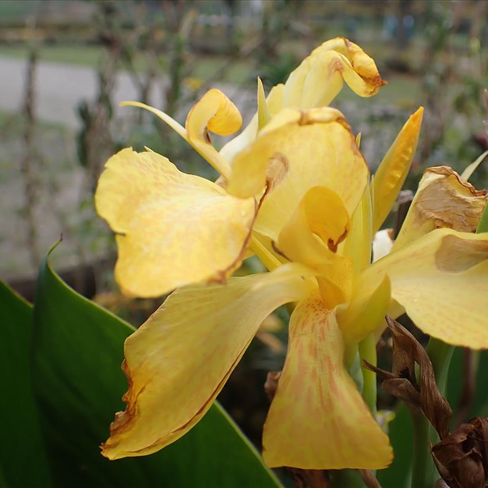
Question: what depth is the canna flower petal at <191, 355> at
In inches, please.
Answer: 10.9 in.

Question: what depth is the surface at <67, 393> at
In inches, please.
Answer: 14.9 in.

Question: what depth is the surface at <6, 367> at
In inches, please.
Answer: 16.0 in.

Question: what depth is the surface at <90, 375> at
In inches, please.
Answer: 14.9 in.

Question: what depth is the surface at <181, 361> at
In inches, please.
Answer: 10.9 in.

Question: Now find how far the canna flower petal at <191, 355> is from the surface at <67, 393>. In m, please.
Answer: 0.119 m.

